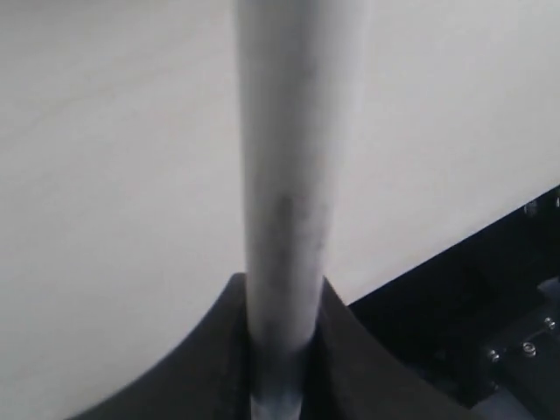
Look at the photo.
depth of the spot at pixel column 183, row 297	239 mm
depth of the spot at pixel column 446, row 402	63 mm
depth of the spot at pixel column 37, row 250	200 mm
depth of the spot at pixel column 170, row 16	181 mm
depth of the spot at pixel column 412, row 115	241 mm
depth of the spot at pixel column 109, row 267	216 mm
